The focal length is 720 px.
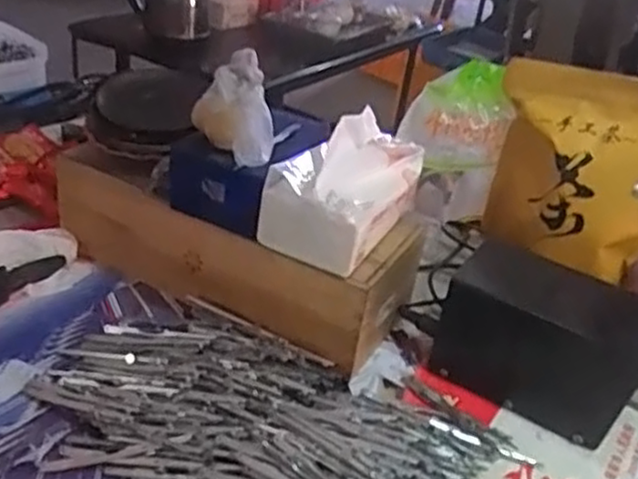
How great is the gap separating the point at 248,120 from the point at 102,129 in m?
0.20

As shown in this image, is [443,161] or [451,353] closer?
[451,353]

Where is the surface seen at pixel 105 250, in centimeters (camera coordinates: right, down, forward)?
(-21.7, 1.1, 72.2)

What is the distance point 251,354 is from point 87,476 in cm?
15.8

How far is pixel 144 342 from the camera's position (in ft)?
1.98

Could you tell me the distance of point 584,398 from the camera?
0.57 m

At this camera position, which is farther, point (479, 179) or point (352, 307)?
point (479, 179)

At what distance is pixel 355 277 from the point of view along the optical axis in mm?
576

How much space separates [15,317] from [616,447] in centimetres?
52.2

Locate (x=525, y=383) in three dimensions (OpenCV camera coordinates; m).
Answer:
(0.169, 0.118, 0.594)

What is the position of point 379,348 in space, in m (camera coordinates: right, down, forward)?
(0.055, 0.098, 0.655)

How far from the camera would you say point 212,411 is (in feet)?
1.75

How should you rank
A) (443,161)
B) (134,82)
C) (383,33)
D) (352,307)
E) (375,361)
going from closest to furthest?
(352,307) → (375,361) → (134,82) → (443,161) → (383,33)

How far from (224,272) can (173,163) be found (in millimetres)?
111

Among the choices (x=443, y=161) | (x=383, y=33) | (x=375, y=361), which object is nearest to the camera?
(x=375, y=361)

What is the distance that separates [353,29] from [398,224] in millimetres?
1484

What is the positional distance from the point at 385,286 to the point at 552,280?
0.469 feet

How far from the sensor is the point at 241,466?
1.652 feet

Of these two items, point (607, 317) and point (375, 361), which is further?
point (375, 361)

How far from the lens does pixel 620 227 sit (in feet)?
2.54

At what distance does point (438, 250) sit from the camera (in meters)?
0.82

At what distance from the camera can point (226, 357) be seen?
0.59 metres

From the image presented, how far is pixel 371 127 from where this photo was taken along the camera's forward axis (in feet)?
1.99
